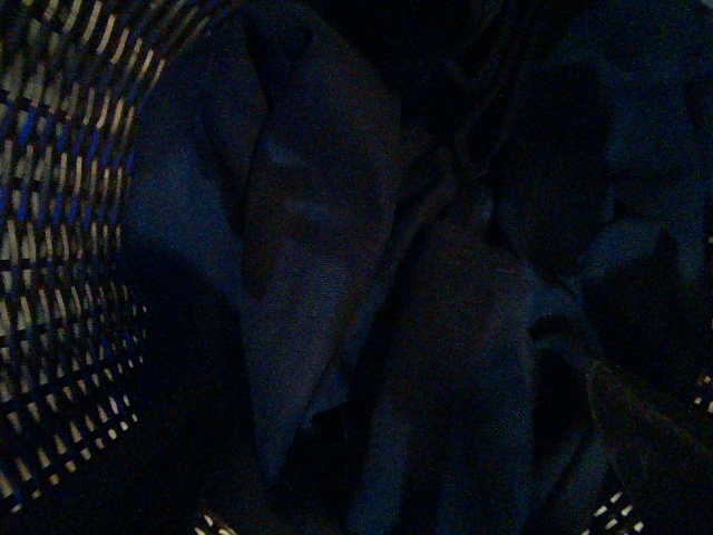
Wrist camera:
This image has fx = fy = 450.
Determine whether the spot at pixel (177,48) is positioned farther from the camera than the spot at pixel (436,270). True or false?
true
Let me know the depth of the spot at pixel (479,322). In centimetres, please.
13.4 cm
depth of the spot at pixel (388,279)
In centimetres, please.
14.3 cm
What distance is the spot at pixel (266,186) from the camera at in centimetres?
13.4 cm
How far does the camera sit from the spot at pixel (404,422) in centimetres?
12.9 cm
If you measured straight from the spot at pixel (479,322) to the spot at pixel (436,270) with a ruler, what would you get in centimetres?
2.2 cm
depth of the spot at pixel (595,193)
In centimetres, please.
17.3 cm
